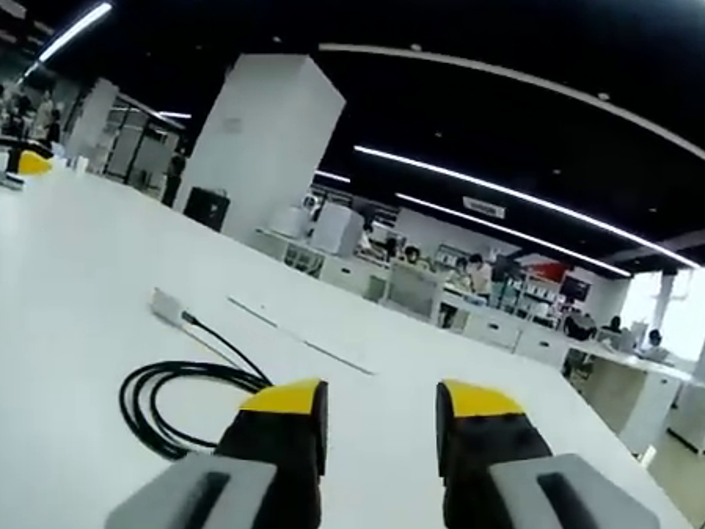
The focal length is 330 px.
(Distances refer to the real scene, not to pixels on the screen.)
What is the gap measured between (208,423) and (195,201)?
3146 mm

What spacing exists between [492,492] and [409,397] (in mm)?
397

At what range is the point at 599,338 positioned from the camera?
9.252 feet

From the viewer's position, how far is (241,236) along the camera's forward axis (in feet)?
10.093

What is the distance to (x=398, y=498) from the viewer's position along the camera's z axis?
8.28 inches

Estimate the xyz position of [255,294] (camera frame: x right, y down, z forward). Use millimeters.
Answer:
(-205, 64, 676)

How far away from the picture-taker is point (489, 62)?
224.7cm

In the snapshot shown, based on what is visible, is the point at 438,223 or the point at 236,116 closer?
the point at 236,116

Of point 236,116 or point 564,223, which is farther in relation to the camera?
point 564,223

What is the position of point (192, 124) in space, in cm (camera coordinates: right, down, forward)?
(-205.8, -170.5, 356.1)

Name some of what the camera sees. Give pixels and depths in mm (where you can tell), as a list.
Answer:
- coiled cable (184, 399)
- small white charger adapter (165, 308): 379 mm

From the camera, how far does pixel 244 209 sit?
3.070 metres

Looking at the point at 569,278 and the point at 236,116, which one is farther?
the point at 569,278

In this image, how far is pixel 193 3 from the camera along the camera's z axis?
247.1cm

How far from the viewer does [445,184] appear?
4.700m

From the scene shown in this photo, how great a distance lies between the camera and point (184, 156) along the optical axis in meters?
3.555

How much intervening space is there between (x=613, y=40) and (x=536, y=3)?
61.1 cm

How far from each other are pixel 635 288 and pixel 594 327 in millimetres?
2600
